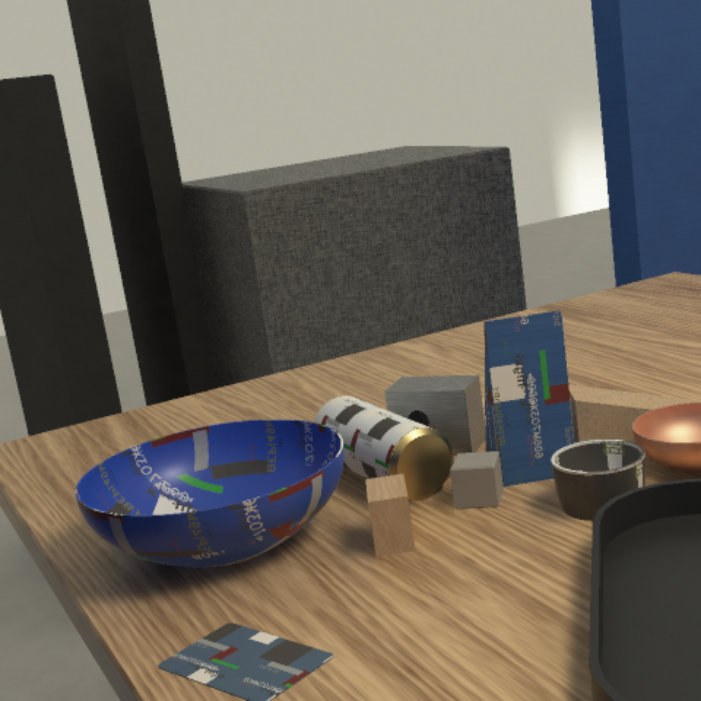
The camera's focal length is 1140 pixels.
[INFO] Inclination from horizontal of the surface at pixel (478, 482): 90 degrees
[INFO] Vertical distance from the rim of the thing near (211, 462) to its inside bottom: 2.0 in
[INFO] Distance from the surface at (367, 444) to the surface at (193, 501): 5.3 in
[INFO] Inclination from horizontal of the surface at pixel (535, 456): 90 degrees
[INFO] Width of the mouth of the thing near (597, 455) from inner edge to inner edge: 2.3 in
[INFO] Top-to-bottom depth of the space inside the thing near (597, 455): 1.3 in
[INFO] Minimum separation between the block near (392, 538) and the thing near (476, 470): 1.4 in
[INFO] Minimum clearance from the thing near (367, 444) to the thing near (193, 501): 1.0 in
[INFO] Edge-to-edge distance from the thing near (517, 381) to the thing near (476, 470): 0.3 in
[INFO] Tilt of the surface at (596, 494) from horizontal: 85 degrees
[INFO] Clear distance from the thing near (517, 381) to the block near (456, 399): 0.3 in
